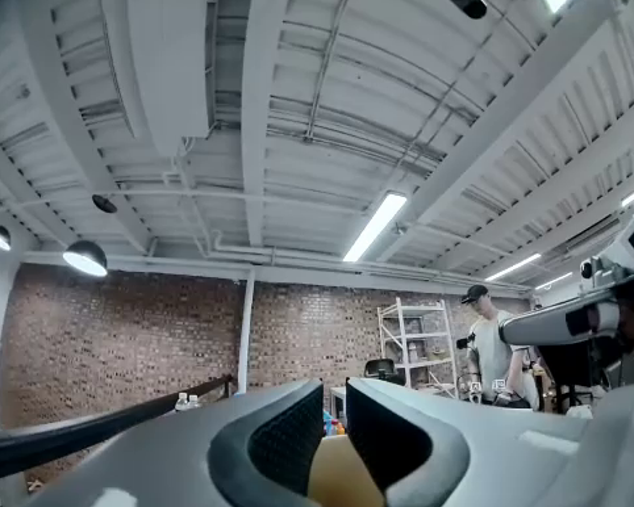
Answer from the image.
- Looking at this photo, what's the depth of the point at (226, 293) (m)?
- 2.80 m
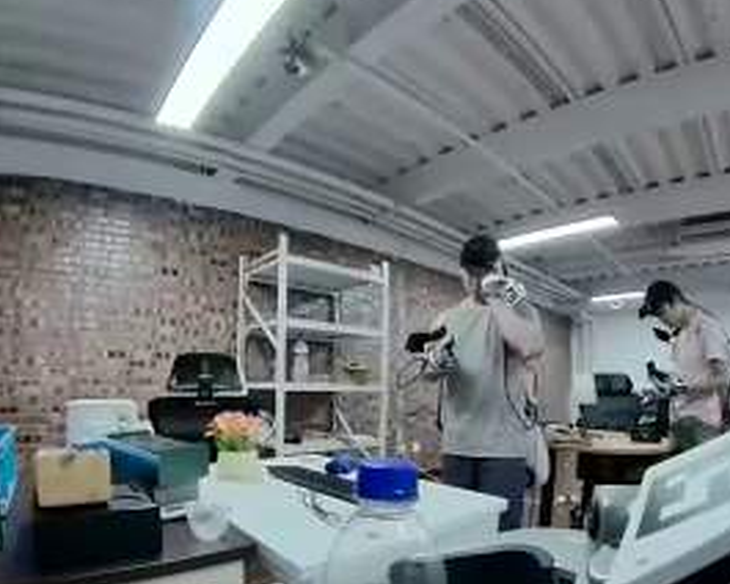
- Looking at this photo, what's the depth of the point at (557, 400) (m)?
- 6.23 m
